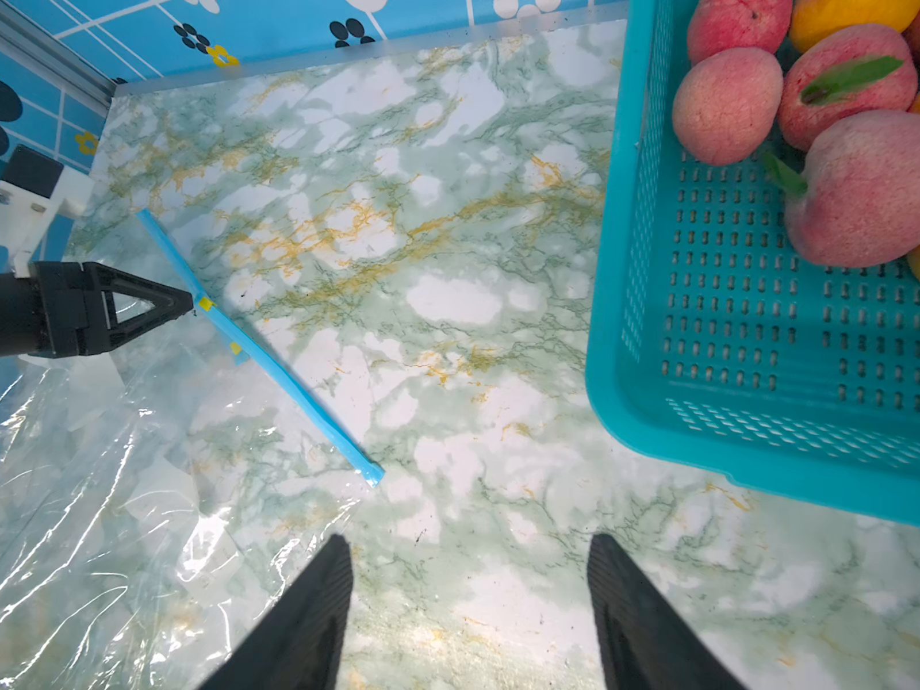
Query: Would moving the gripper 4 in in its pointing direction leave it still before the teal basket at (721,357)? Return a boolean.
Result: true
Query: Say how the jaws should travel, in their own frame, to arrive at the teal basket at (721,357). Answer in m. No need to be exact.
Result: right by 0.18 m / down by 0.04 m / forward by 0.17 m
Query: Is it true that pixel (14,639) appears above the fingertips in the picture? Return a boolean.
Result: false
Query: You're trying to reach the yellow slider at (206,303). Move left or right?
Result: left
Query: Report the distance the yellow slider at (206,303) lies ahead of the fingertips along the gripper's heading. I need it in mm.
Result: approx. 301 mm
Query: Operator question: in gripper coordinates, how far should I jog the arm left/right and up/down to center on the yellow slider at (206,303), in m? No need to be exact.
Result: left by 0.26 m / down by 0.06 m
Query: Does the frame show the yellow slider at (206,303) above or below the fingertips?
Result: above
